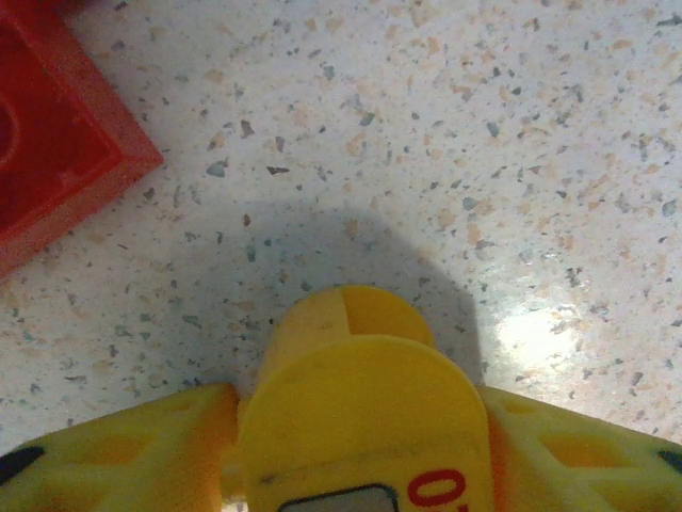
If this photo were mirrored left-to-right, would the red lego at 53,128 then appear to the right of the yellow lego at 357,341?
yes

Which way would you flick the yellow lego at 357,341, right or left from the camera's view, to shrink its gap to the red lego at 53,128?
left

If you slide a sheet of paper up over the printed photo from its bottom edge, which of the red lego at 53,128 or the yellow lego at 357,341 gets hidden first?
the yellow lego

